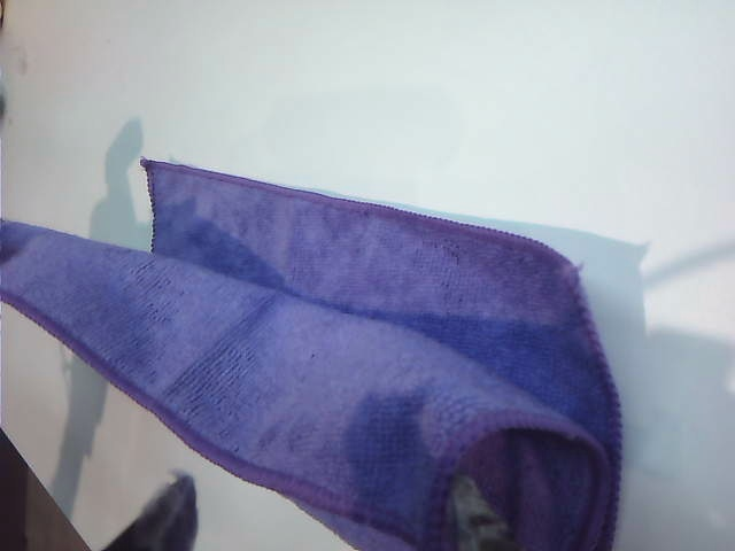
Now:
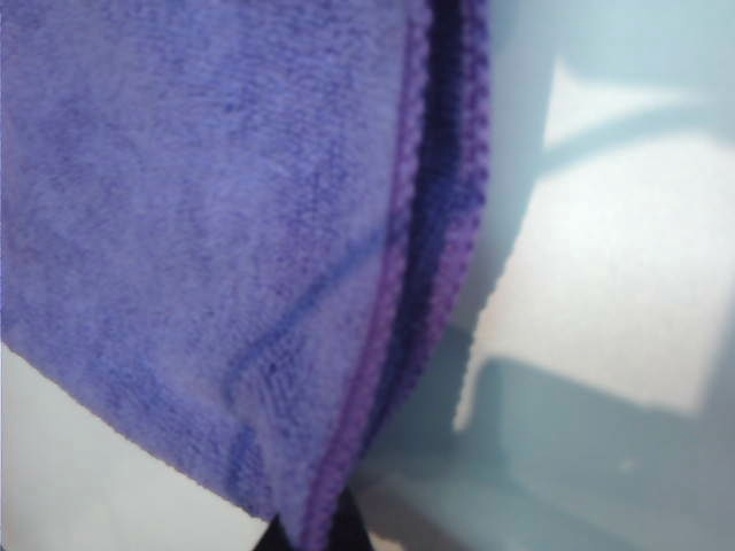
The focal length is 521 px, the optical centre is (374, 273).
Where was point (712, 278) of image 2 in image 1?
out of view
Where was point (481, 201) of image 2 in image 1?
[614, 384]
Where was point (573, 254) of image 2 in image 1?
[670, 416]
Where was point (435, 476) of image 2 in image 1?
out of view
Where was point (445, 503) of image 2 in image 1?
out of view
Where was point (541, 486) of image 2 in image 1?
out of view
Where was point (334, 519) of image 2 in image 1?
on the gripper
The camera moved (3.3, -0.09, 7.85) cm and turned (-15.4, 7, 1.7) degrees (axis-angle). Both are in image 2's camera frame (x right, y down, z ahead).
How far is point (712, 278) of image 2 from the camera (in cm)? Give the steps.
In image 1: out of view, so can't triangulate
Depth by eye ≈ 6.8 cm
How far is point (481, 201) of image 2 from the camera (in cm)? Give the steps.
In image 1: (614, 384)
Lens distortion: small
Without the rotation = (614, 384) rotated by (15.4, -7, -1.7) degrees = (538, 235)
Parallax in x = 538 − 481 = 57 px
Pixels from centre = 538 − 374 = 164 px
Depth = (focal length × move right − pixels from centre × move ahead) / parallax = (521 × 3.3 − 164 × 7.85) / 57 = (1719.3 − 1287.4) / 57 = 431.9 / 57 = 7.6 cm
